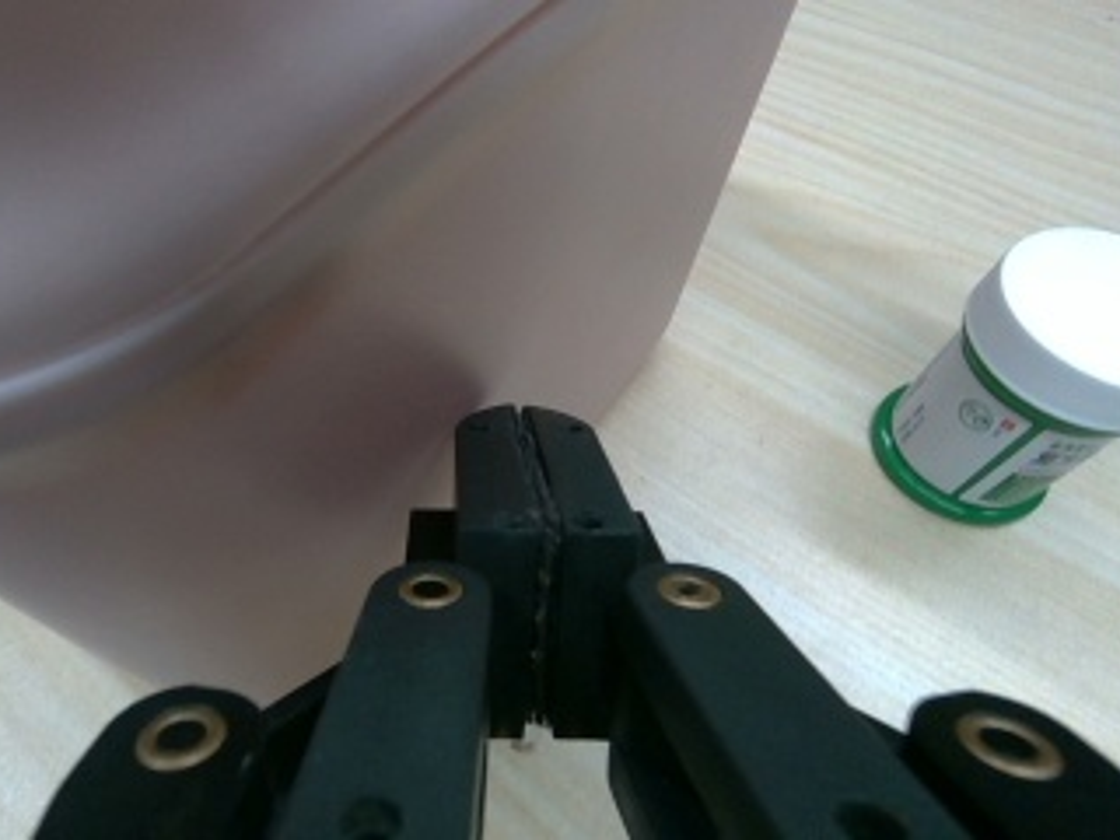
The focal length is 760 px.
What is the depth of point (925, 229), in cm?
22.5
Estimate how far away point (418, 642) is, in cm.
6.2
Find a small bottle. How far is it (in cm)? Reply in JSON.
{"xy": [1062, 372], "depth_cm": 13.2}
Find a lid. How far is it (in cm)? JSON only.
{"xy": [1083, 302], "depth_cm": 13.7}
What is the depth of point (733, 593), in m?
0.07
